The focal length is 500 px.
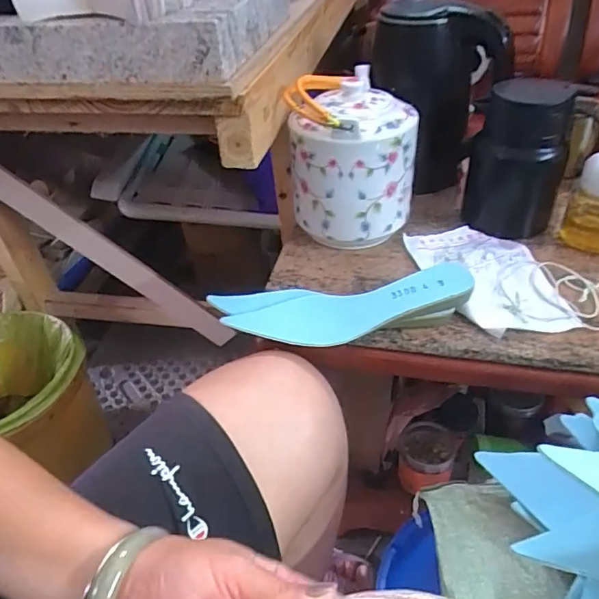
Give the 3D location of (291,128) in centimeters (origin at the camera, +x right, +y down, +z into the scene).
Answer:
(-0.9, -20.2, 59.0)

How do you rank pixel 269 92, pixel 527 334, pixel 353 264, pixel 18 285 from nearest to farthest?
pixel 527 334 → pixel 269 92 → pixel 353 264 → pixel 18 285

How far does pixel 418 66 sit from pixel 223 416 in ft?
1.831

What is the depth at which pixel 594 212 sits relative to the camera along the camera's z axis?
62.1 centimetres

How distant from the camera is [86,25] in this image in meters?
0.473

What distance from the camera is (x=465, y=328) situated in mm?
526

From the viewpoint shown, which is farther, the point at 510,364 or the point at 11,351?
the point at 11,351

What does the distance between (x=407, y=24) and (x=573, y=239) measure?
13.85 inches

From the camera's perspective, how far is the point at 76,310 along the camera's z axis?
3.430 feet

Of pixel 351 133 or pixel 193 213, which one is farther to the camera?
pixel 193 213

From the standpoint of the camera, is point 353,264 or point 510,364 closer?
point 510,364

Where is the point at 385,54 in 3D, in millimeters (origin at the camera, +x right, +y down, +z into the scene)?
(124, -354, 721)

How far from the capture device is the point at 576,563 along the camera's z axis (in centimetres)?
32.9

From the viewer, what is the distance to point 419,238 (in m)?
0.647

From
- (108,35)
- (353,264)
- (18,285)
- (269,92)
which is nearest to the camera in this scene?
(108,35)

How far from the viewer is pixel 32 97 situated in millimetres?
520

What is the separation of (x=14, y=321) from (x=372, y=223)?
0.681 metres

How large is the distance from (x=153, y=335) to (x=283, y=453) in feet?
2.619

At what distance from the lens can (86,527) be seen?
30.2 cm

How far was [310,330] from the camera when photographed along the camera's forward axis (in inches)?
19.89

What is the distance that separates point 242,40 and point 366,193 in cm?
20.9

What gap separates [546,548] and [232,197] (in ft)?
3.153

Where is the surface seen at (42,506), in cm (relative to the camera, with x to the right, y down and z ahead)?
(-15.8, 12.7, 30.7)
